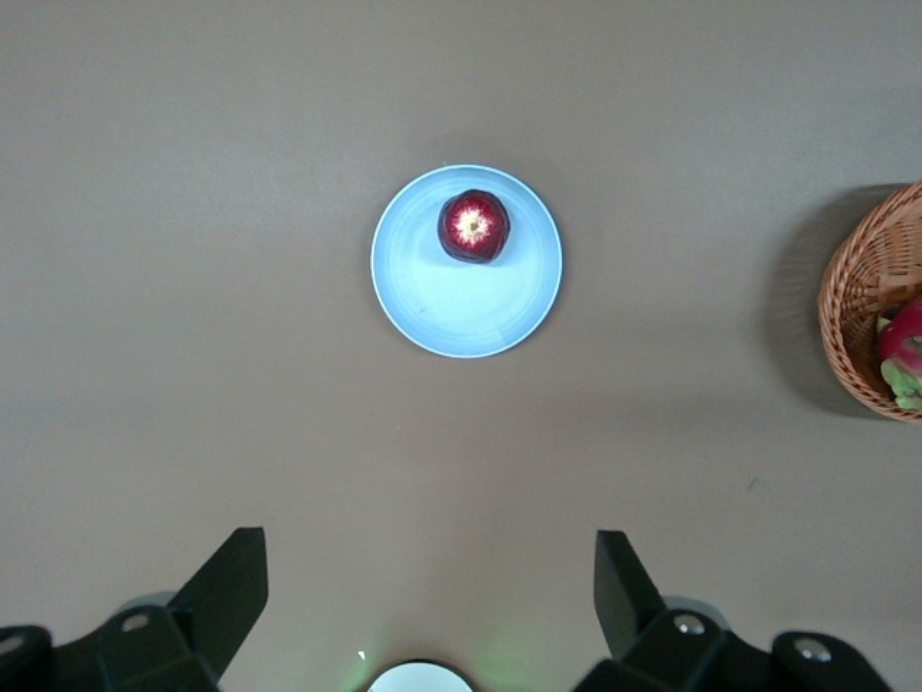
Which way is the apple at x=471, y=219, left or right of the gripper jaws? Right.
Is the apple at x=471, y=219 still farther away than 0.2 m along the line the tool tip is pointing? Yes.
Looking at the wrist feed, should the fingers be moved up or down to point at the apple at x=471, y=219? Nudge it up.
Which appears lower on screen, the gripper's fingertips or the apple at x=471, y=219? The gripper's fingertips are lower in the picture.
